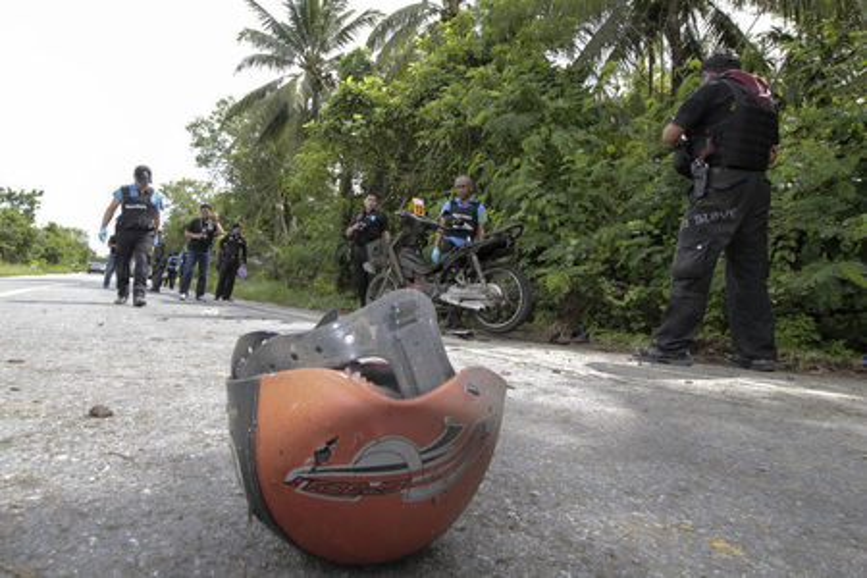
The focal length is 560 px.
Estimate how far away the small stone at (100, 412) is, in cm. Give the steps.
Opposite edges: (87, 412), (114, 414)
Actual size ≈ 9.0 cm
Apparent size = √((114 - 87)² + (414 - 412)²) = 27 px
Depth = focal length × actual size / apparent size = 560 × 9.0 / 27 = 186.7 cm
